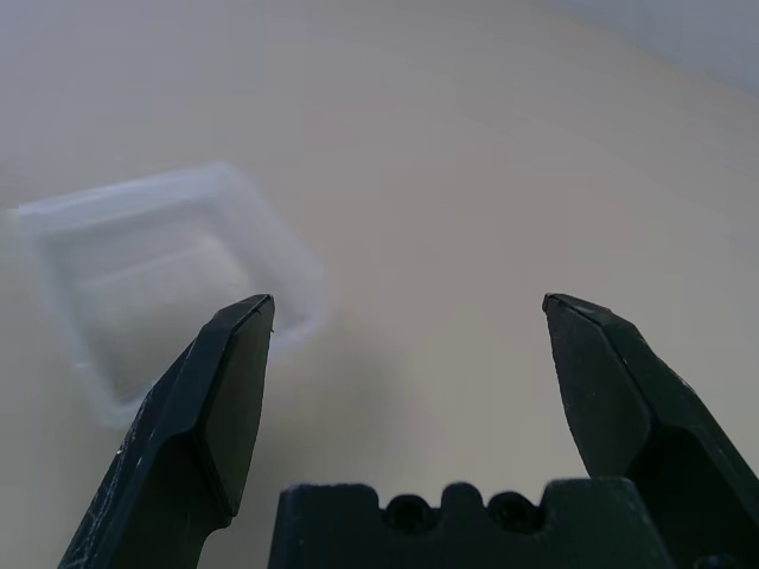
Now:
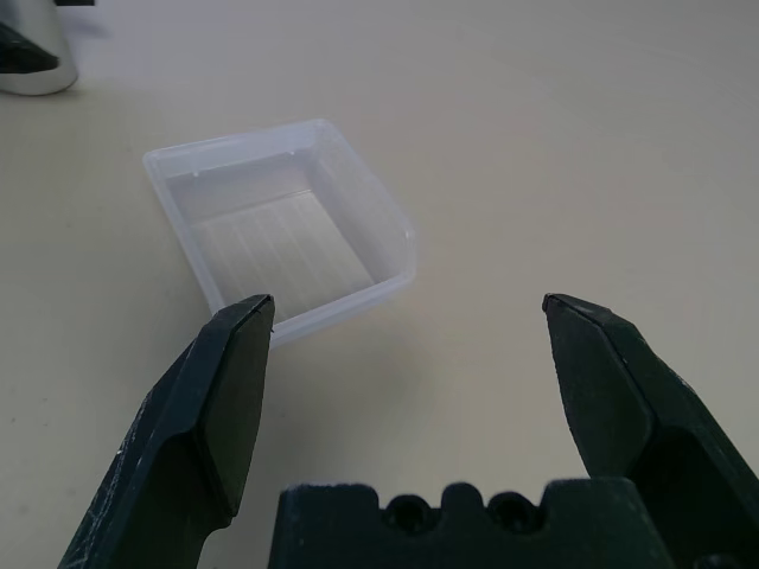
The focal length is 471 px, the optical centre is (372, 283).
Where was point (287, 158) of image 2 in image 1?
[189, 204]
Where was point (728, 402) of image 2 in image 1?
hidden
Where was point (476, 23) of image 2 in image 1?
[387, 68]
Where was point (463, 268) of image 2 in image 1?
[381, 305]
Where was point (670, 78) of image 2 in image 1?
[572, 113]
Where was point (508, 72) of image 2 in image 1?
[420, 112]
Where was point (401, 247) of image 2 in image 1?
[313, 288]
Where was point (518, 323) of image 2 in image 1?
[442, 357]
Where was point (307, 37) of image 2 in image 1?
[215, 85]
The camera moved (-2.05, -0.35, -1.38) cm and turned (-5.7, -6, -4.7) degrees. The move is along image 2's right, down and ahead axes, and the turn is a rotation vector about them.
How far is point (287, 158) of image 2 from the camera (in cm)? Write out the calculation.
In image 1: (189, 204)
Lens distortion: small
Without the rotation = (189, 204) rotated by (5.7, 6, 4.7) degrees = (249, 146)
Parallax in x = 249 − 287 = -38 px
Pixels from centre = 249 − 372 = -123 px
Depth = (focal length × move right − pixels from centre × move ahead) / parallax = (471 × (-2.05) − (-123) × (-1.38)) / (-38) = (-965.55 − 169.74) / (-38) = -1135.29 / (-38) = 29.9 cm
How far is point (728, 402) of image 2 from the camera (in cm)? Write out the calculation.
In image 1: hidden, so can't triangulate
Depth ≈ 25.6 cm
